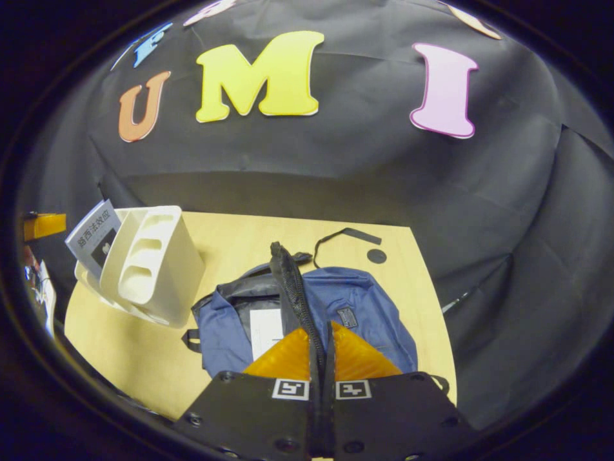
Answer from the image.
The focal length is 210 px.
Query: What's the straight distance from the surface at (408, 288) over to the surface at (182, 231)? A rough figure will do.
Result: ~54 centimetres.
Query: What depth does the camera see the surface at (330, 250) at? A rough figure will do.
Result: ~56 centimetres.
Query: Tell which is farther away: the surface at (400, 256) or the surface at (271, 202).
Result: The surface at (271, 202).
